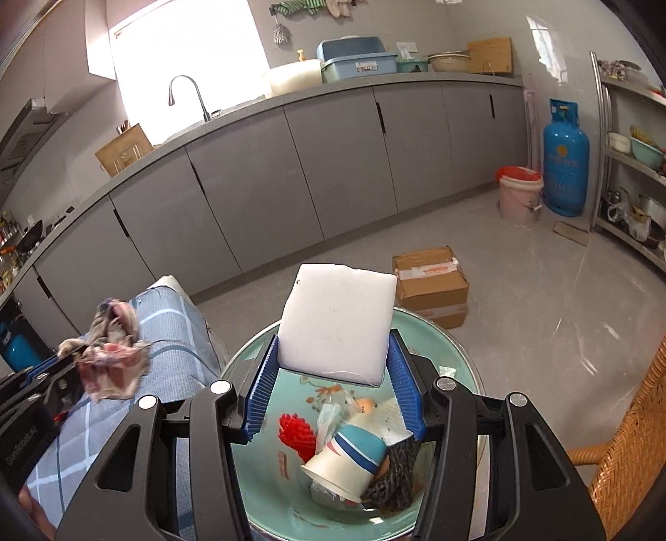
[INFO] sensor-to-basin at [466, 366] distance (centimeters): 15.8
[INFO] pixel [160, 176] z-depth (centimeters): 84.2
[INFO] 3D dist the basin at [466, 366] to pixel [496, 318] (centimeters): 72.7
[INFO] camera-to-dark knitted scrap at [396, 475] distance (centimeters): 18.2
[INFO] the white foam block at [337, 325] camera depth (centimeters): 11.5
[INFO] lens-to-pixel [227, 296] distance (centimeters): 121.7
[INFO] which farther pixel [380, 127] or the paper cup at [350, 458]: pixel [380, 127]
